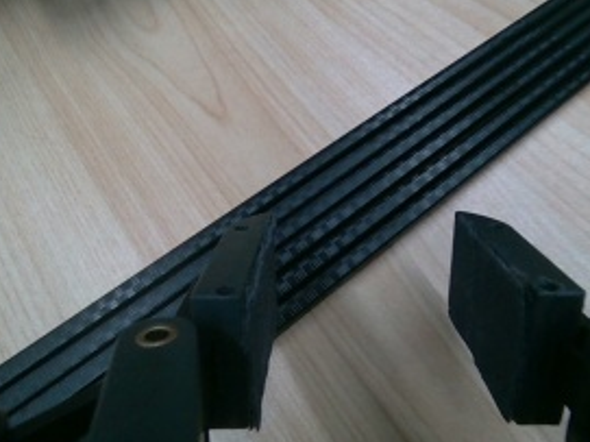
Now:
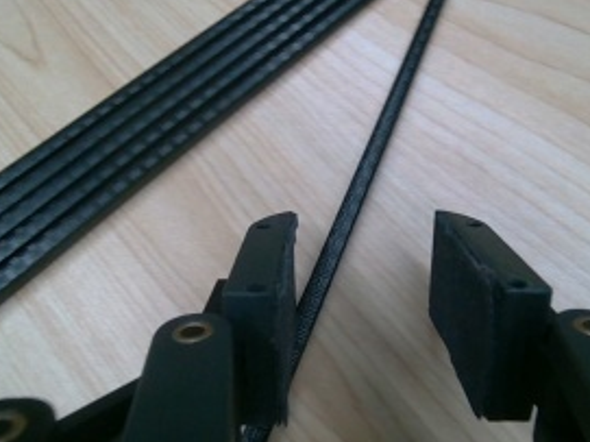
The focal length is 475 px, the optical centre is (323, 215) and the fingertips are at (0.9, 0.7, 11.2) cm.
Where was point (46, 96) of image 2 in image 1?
[231, 154]
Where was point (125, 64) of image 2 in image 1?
[309, 127]
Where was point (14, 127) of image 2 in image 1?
[200, 183]
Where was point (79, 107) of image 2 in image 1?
[262, 169]
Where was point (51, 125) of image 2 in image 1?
[236, 184]
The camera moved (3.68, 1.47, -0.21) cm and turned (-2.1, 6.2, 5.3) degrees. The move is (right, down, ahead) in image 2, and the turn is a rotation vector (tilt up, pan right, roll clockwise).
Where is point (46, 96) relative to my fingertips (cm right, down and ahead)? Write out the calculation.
In image 1: (231, 154)
Lens distortion: small
Corrected for the turn = (231, 154) rotated by (2.1, -6.2, -5.3) degrees = (169, 146)
Parallax in x = 169 - 46 = 123 px
Pixels from centre = 169 - 323 = -154 px
Depth = (focal length * move right - pixels from centre * move ahead) / parallax = (475 * 3.68 - (-154) * (-0.21)) / 123 = (1748 - 32.34) / 123 = 1715.66 / 123 = 13.9 cm
Right of the camera = (x - centre x) * depth / focal length = (46 - 323) * 13.9 / 475 = -8.1 cm
Down from the camera = (y - centre y) * depth / focal length = (96 - 215) * 13.9 / 475 = -3.5 cm
Offset = (right, down, depth) - fingertips = (-8.1, -3.5, 13.9) - (0.9, 0.7, 11.2) = (-9.0, -4.2, 2.7) cm
Between the fingers? no
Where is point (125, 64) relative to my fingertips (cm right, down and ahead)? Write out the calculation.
In image 1: (309, 127)
Lens distortion: small
Corrected for the turn = (309, 127) rotated by (2.1, -6.2, -5.3) degrees = (248, 112)
Parallax in x = 248 - 125 = 123 px
Pixels from centre = 248 - 323 = -75 px
Depth = (focal length * move right - pixels from centre * move ahead) / parallax = (475 * 3.68 - (-75) * (-0.21)) / 123 = (1748 - 15.75) / 123 = 1732.25 / 123 = 14.1 cm
Right of the camera = (x - centre x) * depth / focal length = (125 - 323) * 14.1 / 475 = -5.9 cm
Down from the camera = (y - centre y) * depth / focal length = (64 - 215) * 14.1 / 475 = -4.5 cm
Offset = (right, down, depth) - fingertips = (-5.9, -4.5, 14.1) - (0.9, 0.7, 11.2) = (-6.8, -5.2, 2.9) cm
Between the fingers? no
